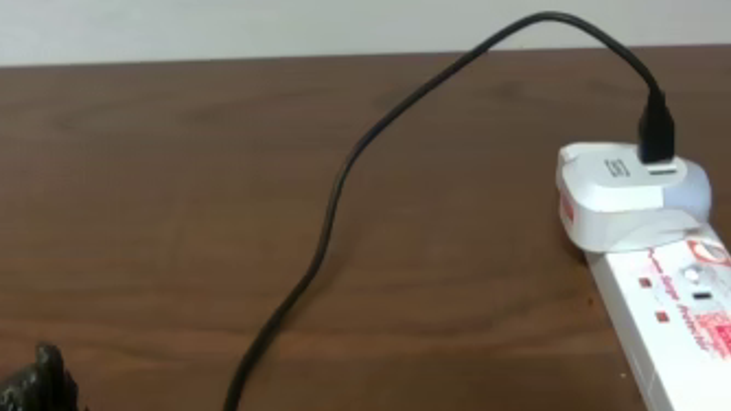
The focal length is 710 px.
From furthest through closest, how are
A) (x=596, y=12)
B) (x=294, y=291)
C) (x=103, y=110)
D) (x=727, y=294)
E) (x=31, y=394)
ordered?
(x=596, y=12), (x=103, y=110), (x=294, y=291), (x=727, y=294), (x=31, y=394)

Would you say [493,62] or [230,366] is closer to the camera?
[230,366]

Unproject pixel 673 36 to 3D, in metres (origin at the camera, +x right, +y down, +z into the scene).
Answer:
(0.270, -0.148, 0.596)

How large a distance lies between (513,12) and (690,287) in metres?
0.341

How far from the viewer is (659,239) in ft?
1.098

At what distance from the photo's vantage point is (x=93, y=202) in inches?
17.62

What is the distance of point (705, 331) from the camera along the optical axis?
29.2cm

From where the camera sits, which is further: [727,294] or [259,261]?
[259,261]

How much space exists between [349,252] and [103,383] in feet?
0.446

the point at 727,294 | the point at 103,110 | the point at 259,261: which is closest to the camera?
the point at 727,294

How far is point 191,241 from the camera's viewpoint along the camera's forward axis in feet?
1.342

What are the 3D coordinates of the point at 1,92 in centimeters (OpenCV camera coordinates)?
(-29.3, -9.2, 58.7)

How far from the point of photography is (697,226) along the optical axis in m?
0.335

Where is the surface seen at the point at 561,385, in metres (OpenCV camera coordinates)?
(0.085, 0.078, 0.306)

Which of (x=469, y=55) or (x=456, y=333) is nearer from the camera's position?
(x=456, y=333)

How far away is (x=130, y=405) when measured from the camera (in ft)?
1.036

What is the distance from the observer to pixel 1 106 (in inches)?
22.34

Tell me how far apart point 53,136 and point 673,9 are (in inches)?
19.88

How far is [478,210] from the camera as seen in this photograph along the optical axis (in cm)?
41.5

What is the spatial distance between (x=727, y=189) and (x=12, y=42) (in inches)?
22.59

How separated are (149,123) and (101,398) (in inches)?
10.16

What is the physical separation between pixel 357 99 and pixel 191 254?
7.96 inches

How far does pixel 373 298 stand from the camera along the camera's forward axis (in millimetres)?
360
